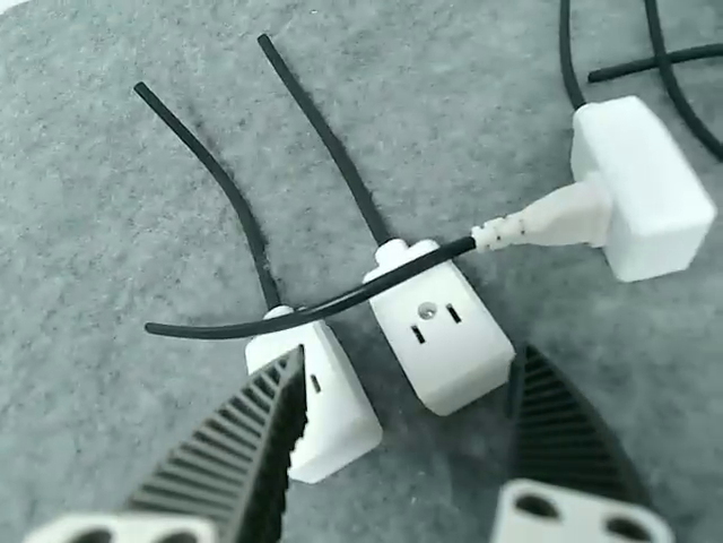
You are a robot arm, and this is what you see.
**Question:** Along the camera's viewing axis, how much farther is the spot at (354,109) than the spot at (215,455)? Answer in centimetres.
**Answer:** by 13.1 cm

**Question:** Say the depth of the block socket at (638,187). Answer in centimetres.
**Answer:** Looks like 13.7 cm.

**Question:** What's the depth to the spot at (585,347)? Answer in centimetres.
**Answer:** Somewhere near 15.4 cm.

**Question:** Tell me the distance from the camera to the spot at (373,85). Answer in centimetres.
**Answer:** That's 22.1 cm.

